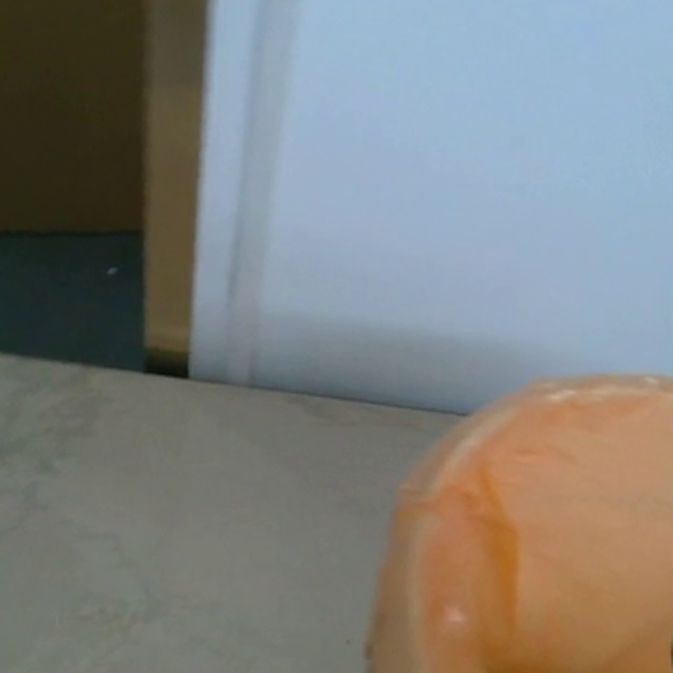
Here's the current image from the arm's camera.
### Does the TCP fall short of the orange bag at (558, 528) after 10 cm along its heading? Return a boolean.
true

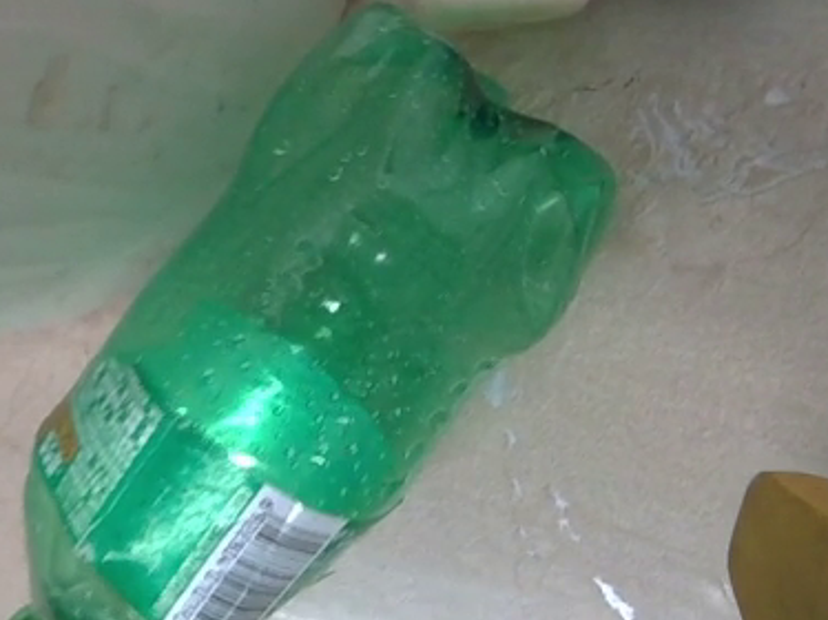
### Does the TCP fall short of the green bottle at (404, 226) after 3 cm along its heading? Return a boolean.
true

